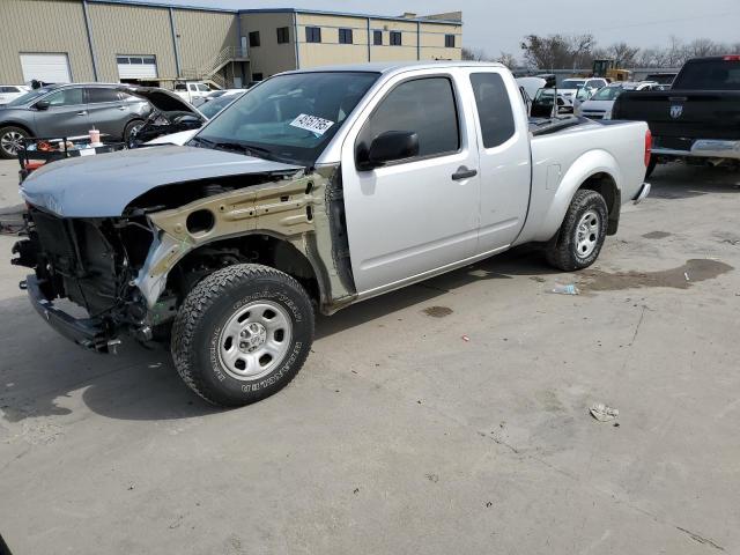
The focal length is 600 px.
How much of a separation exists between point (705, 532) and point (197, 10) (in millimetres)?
54816

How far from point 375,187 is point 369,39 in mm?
58321

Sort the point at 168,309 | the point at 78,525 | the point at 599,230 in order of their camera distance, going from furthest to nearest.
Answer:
the point at 599,230 > the point at 168,309 > the point at 78,525

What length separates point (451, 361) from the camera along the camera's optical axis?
4.07m

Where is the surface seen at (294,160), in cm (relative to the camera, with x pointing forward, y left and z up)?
(370, 47, 72)

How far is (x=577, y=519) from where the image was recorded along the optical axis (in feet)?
8.61

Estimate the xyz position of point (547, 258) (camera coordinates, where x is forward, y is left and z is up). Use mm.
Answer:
(5812, -1713, 184)

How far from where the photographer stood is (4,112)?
45.8 ft

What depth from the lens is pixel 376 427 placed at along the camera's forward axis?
10.9 feet

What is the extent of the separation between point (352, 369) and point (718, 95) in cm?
796

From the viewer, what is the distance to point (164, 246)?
3049 millimetres

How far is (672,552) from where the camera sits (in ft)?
8.02

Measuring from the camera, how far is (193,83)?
33906 mm

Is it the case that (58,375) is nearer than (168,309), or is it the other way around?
(168,309)

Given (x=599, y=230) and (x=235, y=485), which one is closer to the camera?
(x=235, y=485)

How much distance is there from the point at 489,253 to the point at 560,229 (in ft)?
3.27

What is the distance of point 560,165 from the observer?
5.20 meters

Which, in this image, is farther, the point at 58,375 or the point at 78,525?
the point at 58,375

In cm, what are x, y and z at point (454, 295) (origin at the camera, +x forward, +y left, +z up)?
(530, -75, -16)

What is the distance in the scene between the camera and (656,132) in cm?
987

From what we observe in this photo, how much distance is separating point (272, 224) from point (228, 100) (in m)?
11.0

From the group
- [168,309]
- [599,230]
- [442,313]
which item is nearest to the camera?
[168,309]

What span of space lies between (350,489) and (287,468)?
36 centimetres
